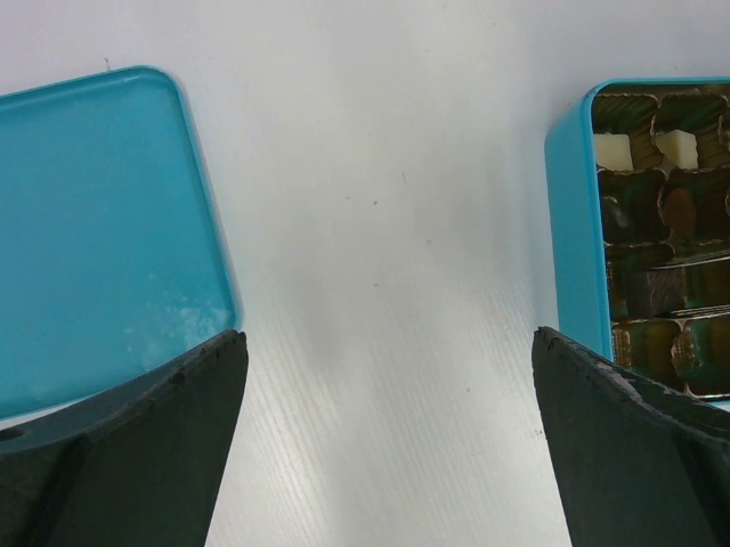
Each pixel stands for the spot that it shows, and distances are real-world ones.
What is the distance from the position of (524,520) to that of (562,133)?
0.782 ft

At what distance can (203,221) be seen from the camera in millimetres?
312

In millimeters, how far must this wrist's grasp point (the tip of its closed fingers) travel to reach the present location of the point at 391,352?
161

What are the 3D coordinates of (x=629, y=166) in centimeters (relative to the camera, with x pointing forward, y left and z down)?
(29.2, -16.2, -6.6)

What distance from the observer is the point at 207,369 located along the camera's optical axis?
0.384ft

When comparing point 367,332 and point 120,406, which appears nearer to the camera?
point 120,406

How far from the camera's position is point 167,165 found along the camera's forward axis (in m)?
0.314

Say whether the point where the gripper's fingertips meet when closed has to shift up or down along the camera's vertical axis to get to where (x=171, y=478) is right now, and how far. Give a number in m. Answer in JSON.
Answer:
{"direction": "down", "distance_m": 0.022}

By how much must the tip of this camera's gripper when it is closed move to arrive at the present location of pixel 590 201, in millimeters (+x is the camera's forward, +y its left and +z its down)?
(111, -115, -58)

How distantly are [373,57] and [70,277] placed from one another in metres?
0.234

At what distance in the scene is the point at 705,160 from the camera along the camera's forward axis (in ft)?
0.949

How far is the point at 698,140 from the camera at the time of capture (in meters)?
0.291

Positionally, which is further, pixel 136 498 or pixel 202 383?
pixel 202 383

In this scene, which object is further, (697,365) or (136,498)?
(697,365)

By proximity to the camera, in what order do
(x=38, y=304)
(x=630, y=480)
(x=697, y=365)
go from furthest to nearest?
(x=38, y=304)
(x=697, y=365)
(x=630, y=480)

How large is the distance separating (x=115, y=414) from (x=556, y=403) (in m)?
0.098

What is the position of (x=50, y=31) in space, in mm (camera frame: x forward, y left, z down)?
(321, 198, -153)

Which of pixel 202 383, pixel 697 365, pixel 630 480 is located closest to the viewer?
pixel 630 480

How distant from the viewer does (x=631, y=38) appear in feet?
1.067

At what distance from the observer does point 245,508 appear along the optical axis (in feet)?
0.979

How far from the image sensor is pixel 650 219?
29.4cm

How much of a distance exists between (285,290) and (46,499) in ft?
0.806

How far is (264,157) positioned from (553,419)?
0.816 feet

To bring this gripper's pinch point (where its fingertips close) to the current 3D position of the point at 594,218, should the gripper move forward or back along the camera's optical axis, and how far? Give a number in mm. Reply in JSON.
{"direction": "forward", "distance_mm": 107}

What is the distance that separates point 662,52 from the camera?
12.77 inches

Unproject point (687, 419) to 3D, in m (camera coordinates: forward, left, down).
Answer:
(0.076, -0.052, 0.024)

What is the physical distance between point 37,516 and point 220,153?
0.279m
